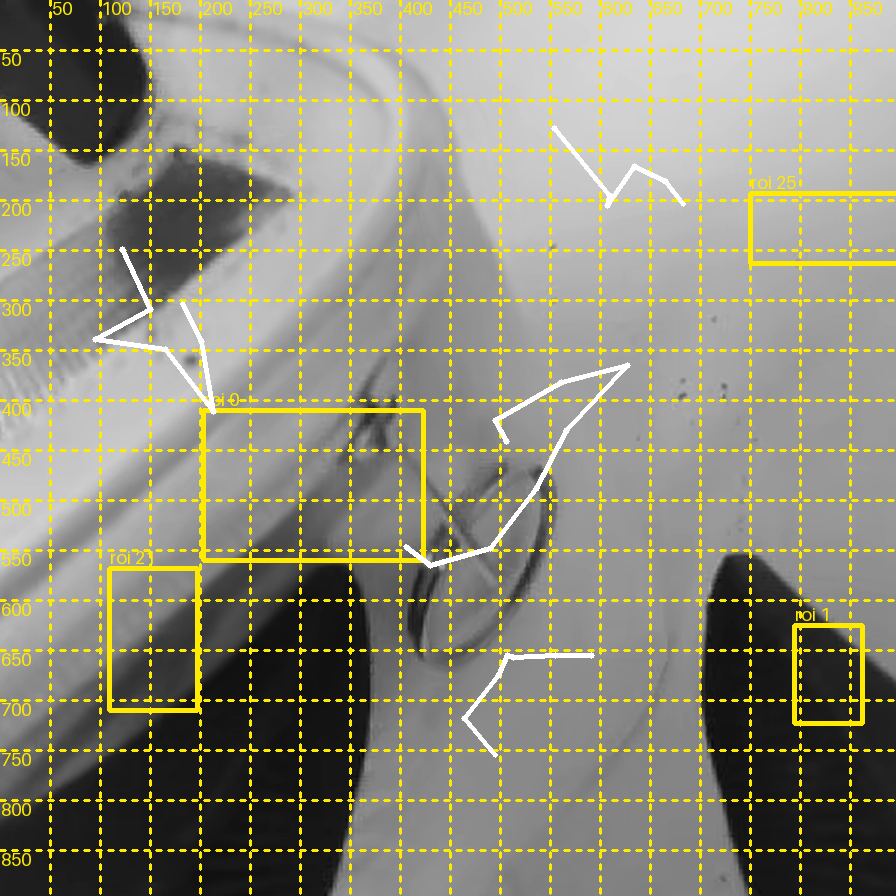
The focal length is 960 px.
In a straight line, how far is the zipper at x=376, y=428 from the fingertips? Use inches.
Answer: 1.4 in.
